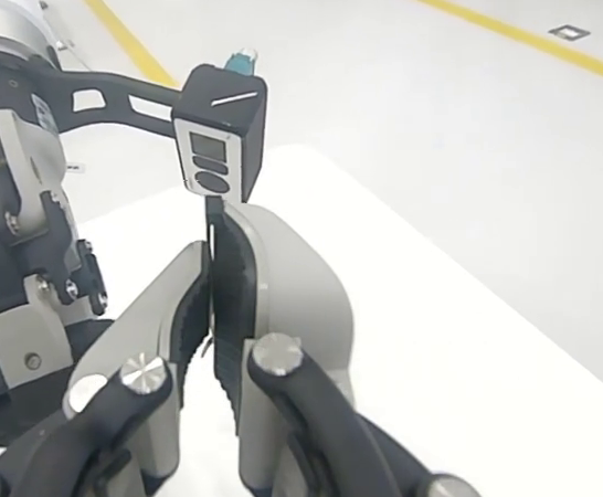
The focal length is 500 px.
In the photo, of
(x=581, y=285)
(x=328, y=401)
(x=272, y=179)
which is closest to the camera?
(x=328, y=401)

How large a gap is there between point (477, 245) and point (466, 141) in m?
0.507

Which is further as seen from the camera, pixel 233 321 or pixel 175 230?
pixel 175 230

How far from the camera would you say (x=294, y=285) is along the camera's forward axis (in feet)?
0.330

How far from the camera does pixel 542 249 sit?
1519 millimetres

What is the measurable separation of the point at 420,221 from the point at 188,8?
81.34 inches

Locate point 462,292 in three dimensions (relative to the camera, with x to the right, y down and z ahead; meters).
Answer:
(0.161, 0.045, 0.563)

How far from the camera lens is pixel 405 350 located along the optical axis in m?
0.505

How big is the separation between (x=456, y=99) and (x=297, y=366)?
7.005ft

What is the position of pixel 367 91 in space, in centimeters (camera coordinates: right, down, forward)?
(24.8, -65.8, 211.4)

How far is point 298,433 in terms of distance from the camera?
80mm

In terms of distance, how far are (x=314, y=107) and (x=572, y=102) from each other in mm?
930

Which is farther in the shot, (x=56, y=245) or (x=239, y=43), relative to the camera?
(x=239, y=43)

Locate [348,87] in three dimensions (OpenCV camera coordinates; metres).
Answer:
(0.175, -0.685, 2.142)

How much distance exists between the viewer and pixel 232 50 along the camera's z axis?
7.932ft

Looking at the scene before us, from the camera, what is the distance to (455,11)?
2588 mm

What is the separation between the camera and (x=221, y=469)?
410mm

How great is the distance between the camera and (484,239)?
1540 mm

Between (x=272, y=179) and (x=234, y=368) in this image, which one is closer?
(x=234, y=368)

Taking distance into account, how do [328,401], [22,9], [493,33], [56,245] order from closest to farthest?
[328,401] → [56,245] → [22,9] → [493,33]

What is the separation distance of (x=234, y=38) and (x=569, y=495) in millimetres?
2514

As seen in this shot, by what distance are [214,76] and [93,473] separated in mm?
160

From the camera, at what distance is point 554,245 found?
1.526 metres
